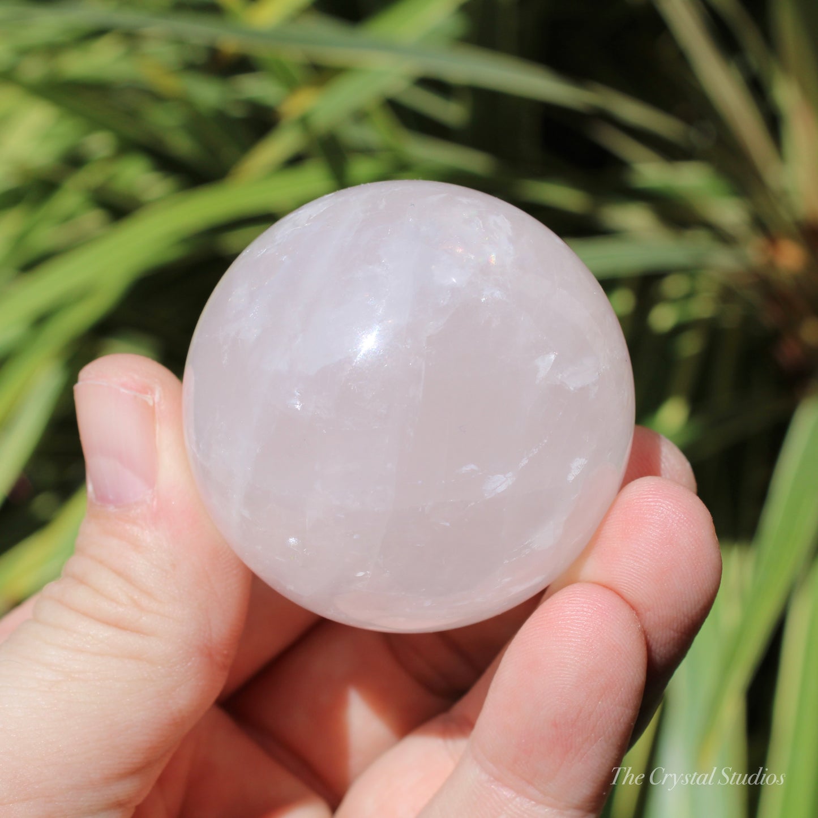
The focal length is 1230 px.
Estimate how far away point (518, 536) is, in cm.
15.1
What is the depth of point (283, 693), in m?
0.201
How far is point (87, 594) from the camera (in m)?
0.163
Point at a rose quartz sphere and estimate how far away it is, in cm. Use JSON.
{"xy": [406, 407], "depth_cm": 14.5}
